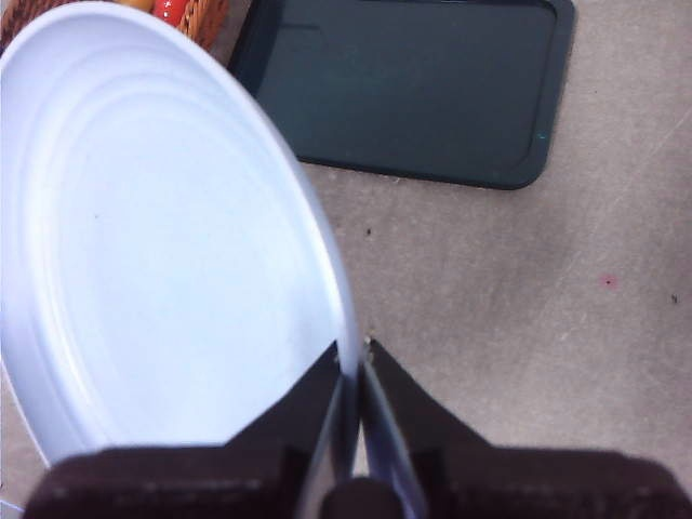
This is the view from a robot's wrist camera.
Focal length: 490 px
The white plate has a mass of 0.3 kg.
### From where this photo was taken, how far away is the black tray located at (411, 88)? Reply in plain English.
Around 14.7 inches.

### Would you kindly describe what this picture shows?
A gripper holds a white plate by its rim above a greyish-brown surface, with a dark tray and part of a wicker basket nearby.

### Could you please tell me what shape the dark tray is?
Rectangular with rounded corners

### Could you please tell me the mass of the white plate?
0.3 kg

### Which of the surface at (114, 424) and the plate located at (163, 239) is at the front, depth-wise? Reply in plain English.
Looks like the plate located at (163, 239).

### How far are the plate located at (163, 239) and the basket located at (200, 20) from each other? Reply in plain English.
That's roughly 10.6 inches.

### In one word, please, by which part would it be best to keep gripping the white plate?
Rim

